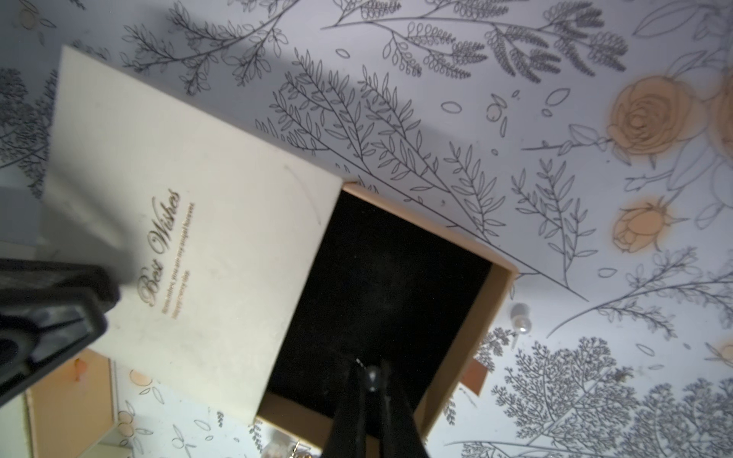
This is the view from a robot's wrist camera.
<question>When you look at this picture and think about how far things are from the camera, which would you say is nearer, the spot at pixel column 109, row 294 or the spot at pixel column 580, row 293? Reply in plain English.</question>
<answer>The spot at pixel column 109, row 294 is nearer.</answer>
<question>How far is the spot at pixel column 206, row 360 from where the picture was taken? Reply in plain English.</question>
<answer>Roughly 9.4 cm.</answer>
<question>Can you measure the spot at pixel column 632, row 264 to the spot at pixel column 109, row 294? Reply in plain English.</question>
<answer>20.2 cm</answer>
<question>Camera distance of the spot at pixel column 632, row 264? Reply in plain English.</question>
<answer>About 10.7 cm.</answer>
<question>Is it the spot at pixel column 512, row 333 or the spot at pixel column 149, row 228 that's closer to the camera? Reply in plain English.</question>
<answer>It's the spot at pixel column 149, row 228.</answer>
